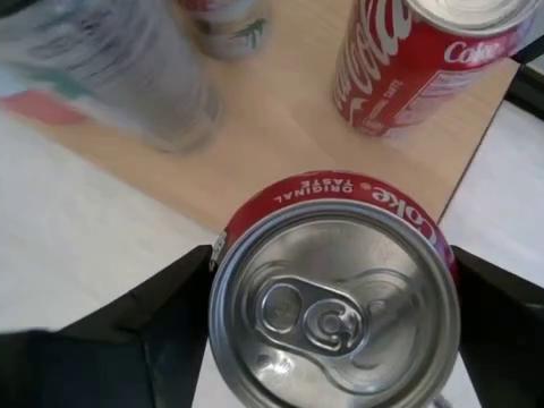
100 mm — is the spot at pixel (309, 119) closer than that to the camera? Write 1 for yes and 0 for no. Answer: 0
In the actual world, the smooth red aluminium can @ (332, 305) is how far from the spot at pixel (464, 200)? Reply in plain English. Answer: As the crow flies, the smooth red aluminium can @ (332, 305) to the spot at pixel (464, 200) is 227 mm.
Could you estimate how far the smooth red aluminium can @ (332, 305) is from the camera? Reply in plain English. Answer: The estimated depth of the smooth red aluminium can @ (332, 305) from the camera is 83 mm.
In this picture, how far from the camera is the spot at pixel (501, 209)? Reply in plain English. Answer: The z-distance from the camera to the spot at pixel (501, 209) is 265 mm.
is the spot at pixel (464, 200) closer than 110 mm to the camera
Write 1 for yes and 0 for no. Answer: 0
